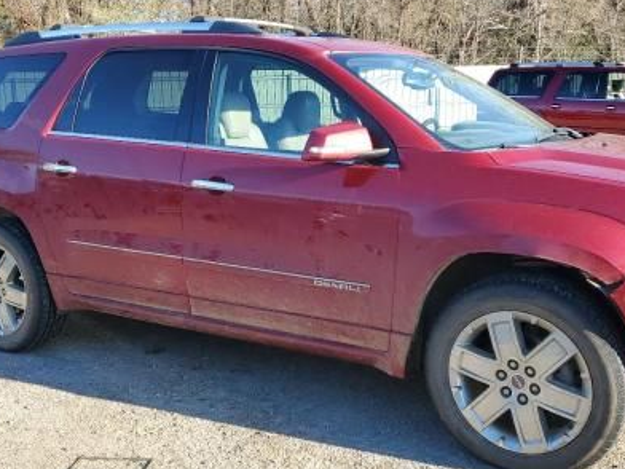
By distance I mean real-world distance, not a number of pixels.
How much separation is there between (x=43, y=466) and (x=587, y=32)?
34123mm

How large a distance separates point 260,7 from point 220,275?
2738 centimetres

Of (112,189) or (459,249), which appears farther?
(112,189)

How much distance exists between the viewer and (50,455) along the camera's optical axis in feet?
12.0

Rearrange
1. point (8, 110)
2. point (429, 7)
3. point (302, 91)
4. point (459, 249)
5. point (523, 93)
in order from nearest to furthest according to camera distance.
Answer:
point (459, 249)
point (302, 91)
point (8, 110)
point (523, 93)
point (429, 7)

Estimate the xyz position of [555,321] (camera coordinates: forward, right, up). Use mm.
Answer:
(3218, 931, -332)

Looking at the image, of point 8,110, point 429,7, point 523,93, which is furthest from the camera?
point 429,7

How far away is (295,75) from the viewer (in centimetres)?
406

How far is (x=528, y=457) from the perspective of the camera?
3343mm

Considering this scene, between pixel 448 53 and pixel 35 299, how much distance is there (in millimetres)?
27907

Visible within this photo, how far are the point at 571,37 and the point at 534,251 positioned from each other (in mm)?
33020

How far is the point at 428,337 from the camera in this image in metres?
3.64

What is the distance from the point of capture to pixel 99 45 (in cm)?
476

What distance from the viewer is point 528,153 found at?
3608 millimetres

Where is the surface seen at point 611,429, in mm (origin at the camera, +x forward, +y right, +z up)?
(3175, 1134, -741)

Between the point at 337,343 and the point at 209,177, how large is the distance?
3.29 feet

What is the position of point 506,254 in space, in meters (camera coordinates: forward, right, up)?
(3.33, 0.77, -0.08)

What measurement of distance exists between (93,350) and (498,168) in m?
2.80

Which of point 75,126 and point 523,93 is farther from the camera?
point 523,93

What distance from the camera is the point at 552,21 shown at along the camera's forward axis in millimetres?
33304

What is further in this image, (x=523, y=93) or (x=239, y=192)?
(x=523, y=93)

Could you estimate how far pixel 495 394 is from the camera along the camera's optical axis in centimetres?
340

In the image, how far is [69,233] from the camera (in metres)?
4.64
